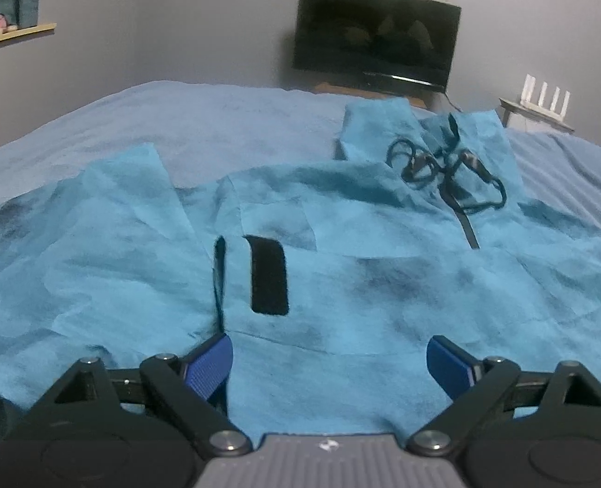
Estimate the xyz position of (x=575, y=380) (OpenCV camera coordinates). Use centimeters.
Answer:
(7.6, 3.8, 6.8)

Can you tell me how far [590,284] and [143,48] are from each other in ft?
9.122

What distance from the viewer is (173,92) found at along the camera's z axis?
2.556 feet

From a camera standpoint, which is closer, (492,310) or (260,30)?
(492,310)

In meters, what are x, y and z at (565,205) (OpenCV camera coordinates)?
(0.460, -0.073, 0.469)

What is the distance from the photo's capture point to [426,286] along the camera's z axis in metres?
0.256

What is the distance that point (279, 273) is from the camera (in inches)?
9.23

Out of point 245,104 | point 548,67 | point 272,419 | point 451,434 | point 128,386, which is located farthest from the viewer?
point 548,67

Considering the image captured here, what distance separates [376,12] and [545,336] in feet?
5.887

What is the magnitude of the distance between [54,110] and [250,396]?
2.242 m

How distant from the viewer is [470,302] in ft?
0.811

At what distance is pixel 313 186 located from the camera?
1.149 ft

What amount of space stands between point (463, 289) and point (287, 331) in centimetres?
15.3

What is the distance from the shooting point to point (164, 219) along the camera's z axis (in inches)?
10.33

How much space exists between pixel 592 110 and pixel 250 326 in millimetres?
2379

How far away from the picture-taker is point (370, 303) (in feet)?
0.761

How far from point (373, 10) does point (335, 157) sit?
1.507 metres

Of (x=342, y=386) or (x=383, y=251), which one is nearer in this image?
(x=342, y=386)

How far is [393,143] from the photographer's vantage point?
1.434 feet

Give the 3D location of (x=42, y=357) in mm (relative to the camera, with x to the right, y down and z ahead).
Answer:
(-158, 66, 157)

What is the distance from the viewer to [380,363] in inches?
7.54

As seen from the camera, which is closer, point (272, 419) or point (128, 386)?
point (128, 386)

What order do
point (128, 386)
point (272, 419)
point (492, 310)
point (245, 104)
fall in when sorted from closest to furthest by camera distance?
point (128, 386) → point (272, 419) → point (492, 310) → point (245, 104)
